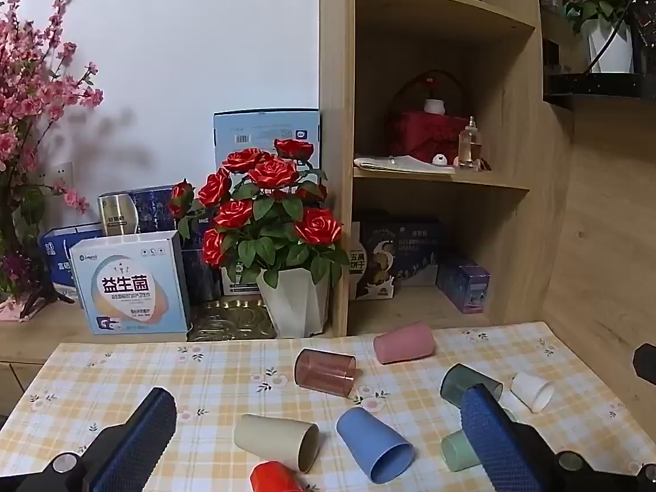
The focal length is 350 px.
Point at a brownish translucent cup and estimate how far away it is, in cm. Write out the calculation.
Pixel: (329, 372)
Edge pixels: (295, 366), (355, 377)
Span in the image = sqrt((355 - 295)^2 + (377 - 366)^2) = 61 px
True span ≈ 10.2 cm
Depth = focal length * true span / span in the image = 350 * 10.2 / 61 = 58.5 cm
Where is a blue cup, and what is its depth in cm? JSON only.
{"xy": [380, 450], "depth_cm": 40.0}
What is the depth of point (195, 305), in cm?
93.0
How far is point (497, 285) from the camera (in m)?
0.824
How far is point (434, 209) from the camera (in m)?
1.024
